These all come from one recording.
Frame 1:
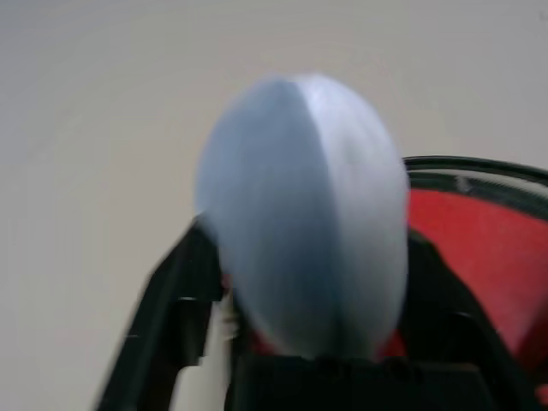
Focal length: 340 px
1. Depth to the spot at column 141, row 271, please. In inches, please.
7.9
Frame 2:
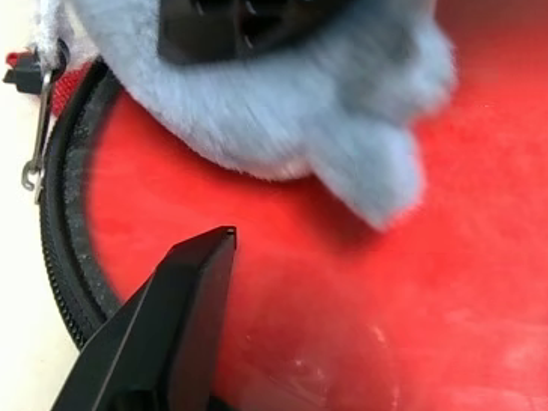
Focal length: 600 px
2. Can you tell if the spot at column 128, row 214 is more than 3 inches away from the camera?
Yes.
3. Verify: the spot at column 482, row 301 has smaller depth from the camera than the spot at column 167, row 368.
No.
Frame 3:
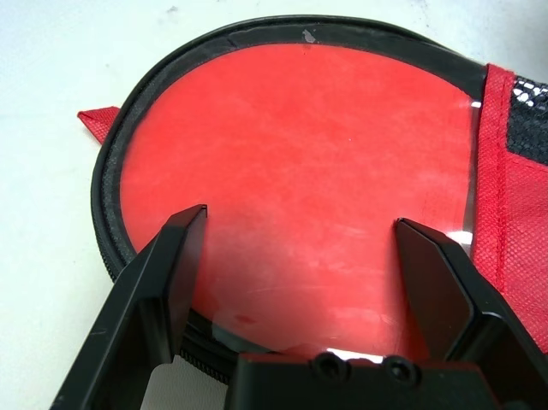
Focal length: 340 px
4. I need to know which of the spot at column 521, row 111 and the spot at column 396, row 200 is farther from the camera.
spot at column 521, row 111
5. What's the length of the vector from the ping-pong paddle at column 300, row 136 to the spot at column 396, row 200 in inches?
1.9
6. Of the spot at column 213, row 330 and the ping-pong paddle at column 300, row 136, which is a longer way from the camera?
ping-pong paddle at column 300, row 136
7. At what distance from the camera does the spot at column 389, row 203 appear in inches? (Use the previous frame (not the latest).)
4.9
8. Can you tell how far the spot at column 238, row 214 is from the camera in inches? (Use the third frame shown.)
5.1
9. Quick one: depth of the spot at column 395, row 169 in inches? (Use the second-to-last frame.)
4.9
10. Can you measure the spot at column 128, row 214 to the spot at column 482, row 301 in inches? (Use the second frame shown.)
3.3
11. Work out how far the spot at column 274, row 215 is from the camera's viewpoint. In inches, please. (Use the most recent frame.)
5.1
